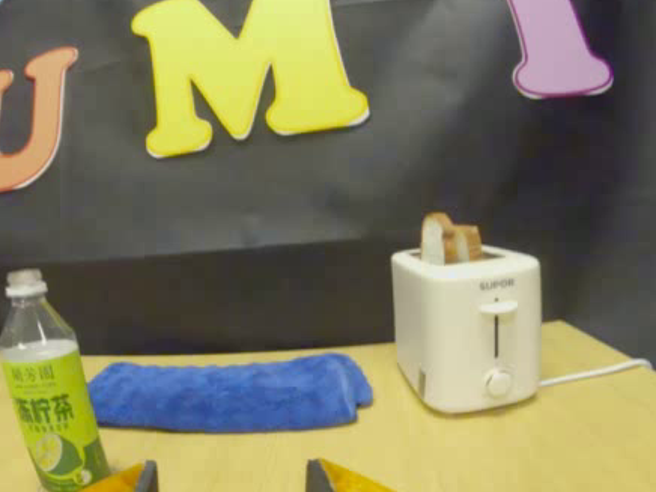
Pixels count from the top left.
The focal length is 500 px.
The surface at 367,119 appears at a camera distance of 66 cm.
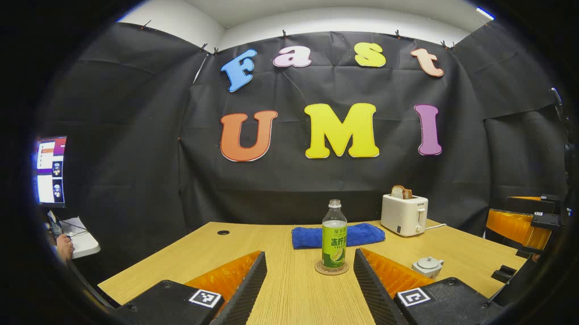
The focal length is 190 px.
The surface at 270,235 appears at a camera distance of 65 cm.
